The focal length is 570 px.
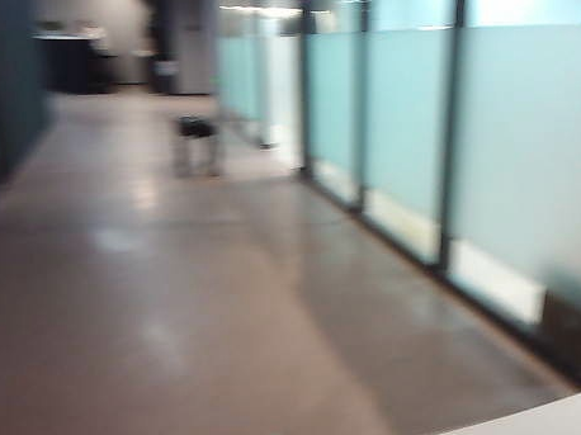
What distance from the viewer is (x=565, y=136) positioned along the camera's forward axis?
174.7 centimetres

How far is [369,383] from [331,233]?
146.7 centimetres

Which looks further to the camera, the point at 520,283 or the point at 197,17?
the point at 197,17

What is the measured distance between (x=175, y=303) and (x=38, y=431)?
82.6 cm

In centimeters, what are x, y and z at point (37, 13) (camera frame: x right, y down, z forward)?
(-223.8, -181.6, 543.6)

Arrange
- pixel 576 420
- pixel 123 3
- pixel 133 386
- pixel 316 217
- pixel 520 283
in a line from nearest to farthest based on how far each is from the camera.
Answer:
pixel 576 420 → pixel 133 386 → pixel 520 283 → pixel 316 217 → pixel 123 3

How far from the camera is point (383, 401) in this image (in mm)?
1727

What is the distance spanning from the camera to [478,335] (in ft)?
6.97

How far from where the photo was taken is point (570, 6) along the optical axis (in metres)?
1.70

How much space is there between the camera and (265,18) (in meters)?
4.87

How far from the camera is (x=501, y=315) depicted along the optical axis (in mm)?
2144

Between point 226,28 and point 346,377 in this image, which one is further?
point 226,28

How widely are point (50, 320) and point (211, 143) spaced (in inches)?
98.47

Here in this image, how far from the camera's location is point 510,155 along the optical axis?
201.3 centimetres

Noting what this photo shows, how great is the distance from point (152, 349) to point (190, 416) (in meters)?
0.43

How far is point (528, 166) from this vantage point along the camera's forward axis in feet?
6.33

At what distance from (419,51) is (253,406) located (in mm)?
1694

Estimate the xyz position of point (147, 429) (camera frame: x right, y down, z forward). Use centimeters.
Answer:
(-39.7, 59.4, 164.3)

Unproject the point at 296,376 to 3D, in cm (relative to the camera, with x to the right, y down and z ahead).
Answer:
(1.9, 51.9, 187.5)

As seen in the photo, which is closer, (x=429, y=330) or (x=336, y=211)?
(x=429, y=330)

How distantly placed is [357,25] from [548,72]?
5.031 feet

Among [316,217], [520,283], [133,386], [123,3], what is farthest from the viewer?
[123,3]

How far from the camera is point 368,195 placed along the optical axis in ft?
10.65
